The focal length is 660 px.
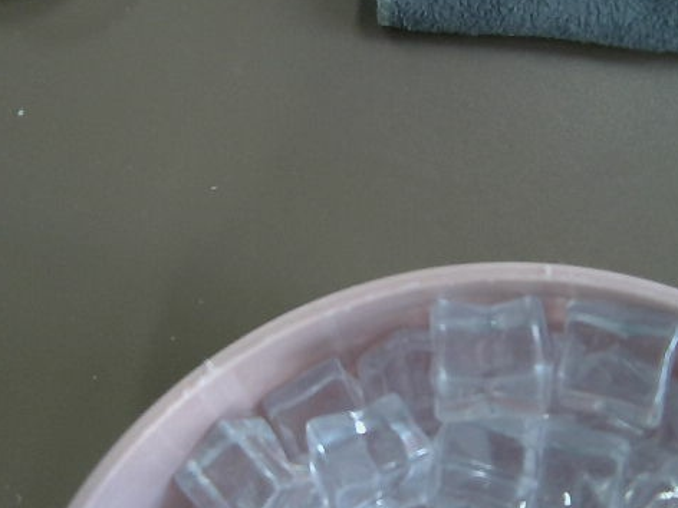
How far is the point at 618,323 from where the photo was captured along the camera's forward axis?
0.134 meters

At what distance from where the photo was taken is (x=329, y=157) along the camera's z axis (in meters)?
0.235

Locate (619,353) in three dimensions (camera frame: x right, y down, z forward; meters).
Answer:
(0.058, 0.021, 0.136)

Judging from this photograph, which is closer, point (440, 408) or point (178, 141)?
point (440, 408)

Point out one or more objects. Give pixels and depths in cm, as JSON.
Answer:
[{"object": "ice", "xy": [468, 438], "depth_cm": 15.1}]

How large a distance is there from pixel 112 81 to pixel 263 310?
0.326 ft

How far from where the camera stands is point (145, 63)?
0.243m

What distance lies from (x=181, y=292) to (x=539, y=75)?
147 mm

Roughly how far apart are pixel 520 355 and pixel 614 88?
0.441 feet

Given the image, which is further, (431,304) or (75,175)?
(75,175)

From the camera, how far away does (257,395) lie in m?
0.163

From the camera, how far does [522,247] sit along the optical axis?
0.747 ft

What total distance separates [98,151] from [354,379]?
134 millimetres

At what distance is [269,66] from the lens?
0.789 feet

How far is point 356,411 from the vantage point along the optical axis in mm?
162

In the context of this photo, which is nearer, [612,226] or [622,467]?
[622,467]

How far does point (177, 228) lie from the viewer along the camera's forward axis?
23.5 centimetres

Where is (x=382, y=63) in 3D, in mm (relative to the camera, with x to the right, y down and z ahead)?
(16, -68, 238)
